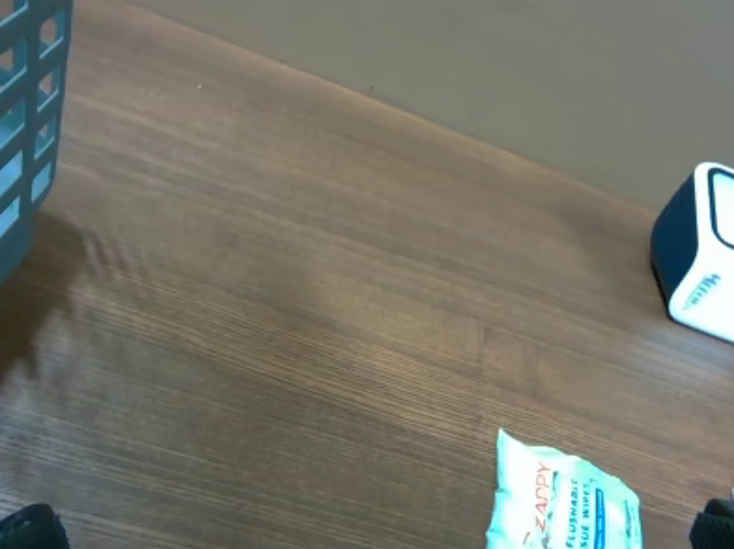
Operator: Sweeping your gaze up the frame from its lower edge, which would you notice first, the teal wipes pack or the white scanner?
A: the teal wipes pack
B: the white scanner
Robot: A
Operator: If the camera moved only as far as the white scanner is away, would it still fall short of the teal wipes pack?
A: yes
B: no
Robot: B
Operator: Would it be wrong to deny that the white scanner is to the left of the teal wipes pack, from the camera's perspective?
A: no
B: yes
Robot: A
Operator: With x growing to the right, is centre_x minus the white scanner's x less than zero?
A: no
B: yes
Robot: B
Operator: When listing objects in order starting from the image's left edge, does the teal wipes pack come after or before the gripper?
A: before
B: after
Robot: B
